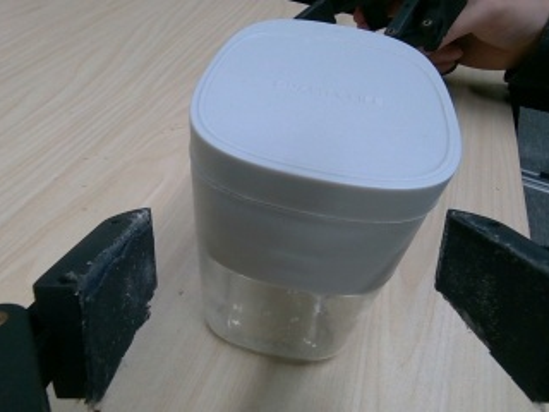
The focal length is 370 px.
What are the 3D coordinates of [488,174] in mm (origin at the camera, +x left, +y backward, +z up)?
(-155, -273, 23)

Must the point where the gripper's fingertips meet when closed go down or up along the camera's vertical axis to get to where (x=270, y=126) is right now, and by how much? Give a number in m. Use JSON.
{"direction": "up", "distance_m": 0.029}

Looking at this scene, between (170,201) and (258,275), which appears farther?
(170,201)

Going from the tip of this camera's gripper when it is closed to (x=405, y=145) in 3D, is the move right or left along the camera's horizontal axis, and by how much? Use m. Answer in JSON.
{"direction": "right", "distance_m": 0.029}

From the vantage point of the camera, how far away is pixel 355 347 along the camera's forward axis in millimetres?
176

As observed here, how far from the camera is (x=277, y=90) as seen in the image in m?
0.112

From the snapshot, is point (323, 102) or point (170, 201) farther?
point (170, 201)

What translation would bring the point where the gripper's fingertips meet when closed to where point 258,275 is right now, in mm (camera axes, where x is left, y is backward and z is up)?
(12, -2, -14)

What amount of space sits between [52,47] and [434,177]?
0.368 metres

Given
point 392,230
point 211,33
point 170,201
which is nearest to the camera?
point 392,230

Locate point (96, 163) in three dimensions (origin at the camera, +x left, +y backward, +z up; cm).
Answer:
(11.6, -24.0, 2.8)

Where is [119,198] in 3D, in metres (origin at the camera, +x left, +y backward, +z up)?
(0.094, -0.222, 0.005)

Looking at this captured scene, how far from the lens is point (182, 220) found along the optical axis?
8.51 inches

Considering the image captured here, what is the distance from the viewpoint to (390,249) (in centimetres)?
10.9

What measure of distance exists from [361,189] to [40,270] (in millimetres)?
174

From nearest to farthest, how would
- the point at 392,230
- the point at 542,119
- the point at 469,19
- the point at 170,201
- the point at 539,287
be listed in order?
the point at 539,287
the point at 392,230
the point at 170,201
the point at 469,19
the point at 542,119

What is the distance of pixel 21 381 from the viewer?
4.8 cm

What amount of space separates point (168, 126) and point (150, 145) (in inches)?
0.98

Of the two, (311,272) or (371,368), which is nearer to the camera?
(311,272)

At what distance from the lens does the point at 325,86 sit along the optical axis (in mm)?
116

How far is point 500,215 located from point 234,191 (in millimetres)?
217

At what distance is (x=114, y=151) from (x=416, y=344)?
0.709ft

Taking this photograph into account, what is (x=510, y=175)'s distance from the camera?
0.274 metres

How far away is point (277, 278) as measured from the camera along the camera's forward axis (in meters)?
0.114

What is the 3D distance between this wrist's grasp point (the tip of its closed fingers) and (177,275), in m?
0.101

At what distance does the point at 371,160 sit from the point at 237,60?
58 millimetres

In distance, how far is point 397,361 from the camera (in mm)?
174
